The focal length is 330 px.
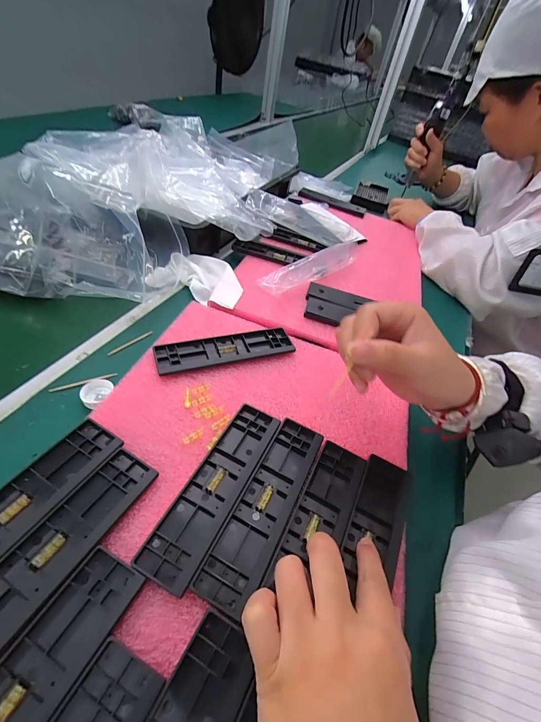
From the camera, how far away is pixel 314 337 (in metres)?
0.431

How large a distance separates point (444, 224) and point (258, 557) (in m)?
0.658

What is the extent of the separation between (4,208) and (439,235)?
0.723m

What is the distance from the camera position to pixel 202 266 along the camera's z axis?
51.1 cm

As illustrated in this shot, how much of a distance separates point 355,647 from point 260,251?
1.662 feet

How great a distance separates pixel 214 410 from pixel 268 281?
0.768 feet

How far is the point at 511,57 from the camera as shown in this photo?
53.5 centimetres

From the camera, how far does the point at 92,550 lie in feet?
0.732

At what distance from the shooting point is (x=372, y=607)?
18.4 cm

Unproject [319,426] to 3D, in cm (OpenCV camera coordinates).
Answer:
(5.0, 6.7, 33.4)

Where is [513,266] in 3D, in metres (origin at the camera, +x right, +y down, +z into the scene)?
(0.389, -0.152, 0.524)

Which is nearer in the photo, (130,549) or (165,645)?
(165,645)

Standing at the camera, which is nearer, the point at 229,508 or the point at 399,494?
the point at 229,508

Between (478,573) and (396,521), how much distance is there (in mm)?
67

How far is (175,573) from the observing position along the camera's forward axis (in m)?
0.223

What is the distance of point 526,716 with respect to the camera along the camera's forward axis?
0.158m

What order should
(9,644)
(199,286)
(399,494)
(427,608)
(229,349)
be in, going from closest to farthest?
(9,644), (427,608), (399,494), (229,349), (199,286)

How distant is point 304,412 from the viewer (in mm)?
343

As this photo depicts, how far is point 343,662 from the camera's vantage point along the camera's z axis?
0.511ft

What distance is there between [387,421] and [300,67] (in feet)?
7.808

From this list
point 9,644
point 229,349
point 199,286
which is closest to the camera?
point 9,644

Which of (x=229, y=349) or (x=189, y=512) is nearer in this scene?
(x=189, y=512)

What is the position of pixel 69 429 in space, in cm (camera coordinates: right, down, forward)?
(-18.8, 6.3, 30.5)
